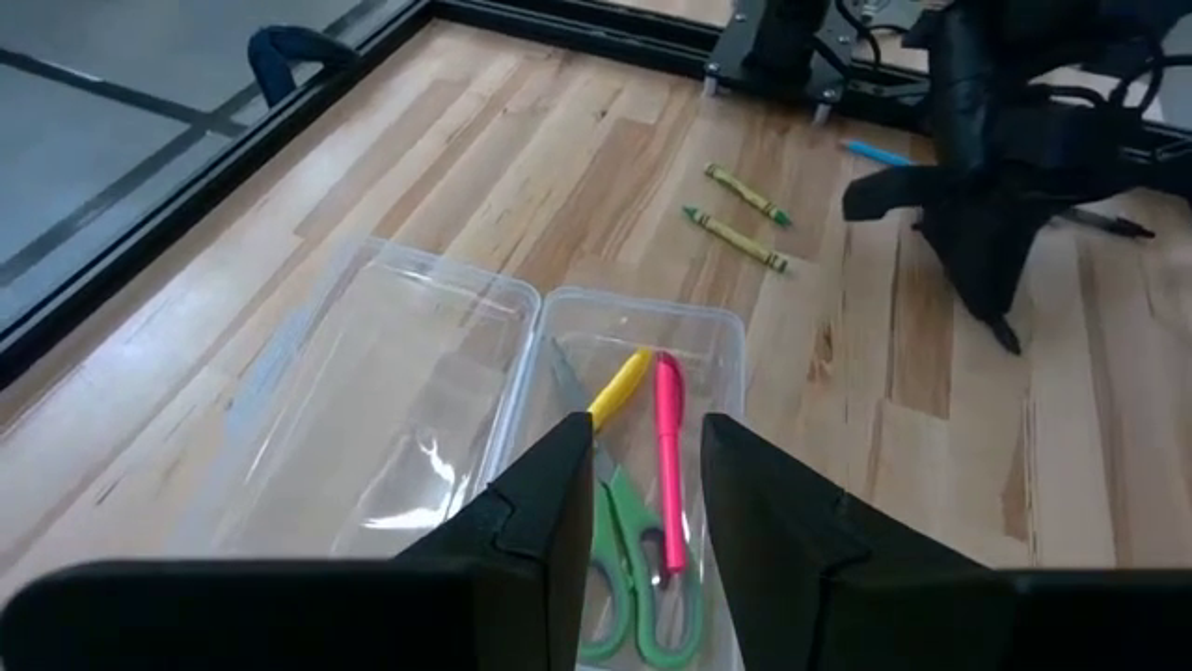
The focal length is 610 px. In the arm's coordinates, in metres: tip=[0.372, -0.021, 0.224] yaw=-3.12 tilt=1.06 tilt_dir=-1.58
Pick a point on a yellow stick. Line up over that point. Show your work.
Yellow stick: pixel (619, 390)
Going straight down, the gripper lands: below the image
Error right in the image ≈ 0.013 m
Error up in the image ≈ 0.168 m
Image right, in the arm's axes = (cos(yaw), sin(yaw)) = (cos(-3.12), sin(-3.12)) = (-1.000, -0.022)
Image up, in the arm's axes = (-sin(yaw), cos(yaw)) = (0.022, -1.000)
Move = error right × image right + error up × image up = 0.013 × (-1.000, -0.022) + 0.168 × (0.022, -1.000) = (-0.009, -0.168) m
Target = tip + move = (0.372, -0.021) + (-0.009, -0.168) = (0.363, -0.189) m
Distance to move = √((-0.009)² + (-0.168)²) = 0.168 m
Lined up to begin with (within 0.02 m)? 0.168 ≥ 0.02, so no
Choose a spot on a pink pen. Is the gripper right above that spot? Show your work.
Pink pen: pixel (669, 457)
Going straight down, the gripper lands: below the image
Error right in the image ≈ 0.042 m
Error up in the image ≈ 0.123 m
Image right, in the arm's axes = (cos(yaw), sin(yaw)) = (cos(-3.12), sin(-3.12)) = (-1.000, -0.022)
Image up, in the arm's axes = (-sin(yaw), cos(yaw)) = (0.022, -1.000)
Move = error right × image right + error up × image up = 0.042 × (-1.000, -0.022) + 0.123 × (0.022, -1.000) = (-0.039, -0.124) m
Target = tip + move = (0.372, -0.021) + (-0.039, -0.124) = (0.333, -0.145) m
Distance to move = √((-0.039)² + (-0.124)²) = 0.130 m
Lined up (within 0.02 m)? 0.130 ≥ 0.02, so no
